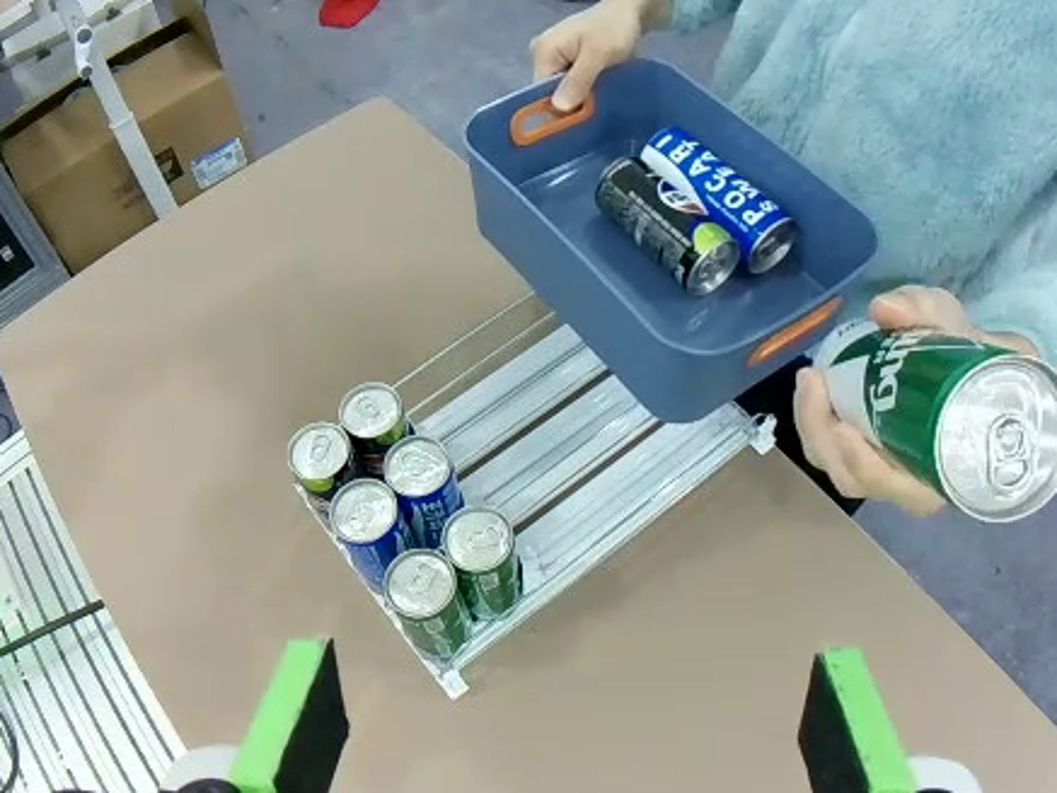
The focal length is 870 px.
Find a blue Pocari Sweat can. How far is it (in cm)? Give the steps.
Pixel: (368, 521)
Opposite edges: (346, 550), (400, 517)
Apparent size = sqrt((400 - 346)^2 + (550 - 517)^2) = 63 px
True size: about 4.7 cm
Distance from the camera = focal length * true size / apparent size = 870 * 4.7 / 63 = 64.9 cm
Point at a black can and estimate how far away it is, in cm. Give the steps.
Pixel: (663, 218)
Opposite edges: (643, 251), (690, 199)
Apparent size = sqrt((690 - 643)^2 + (251 - 199)^2) = 70 px
True size: about 5.2 cm
Distance from the camera = focal length * true size / apparent size = 870 * 5.2 / 70 = 64.6 cm
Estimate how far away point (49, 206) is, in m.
1.806
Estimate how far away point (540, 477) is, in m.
0.794
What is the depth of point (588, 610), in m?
0.738
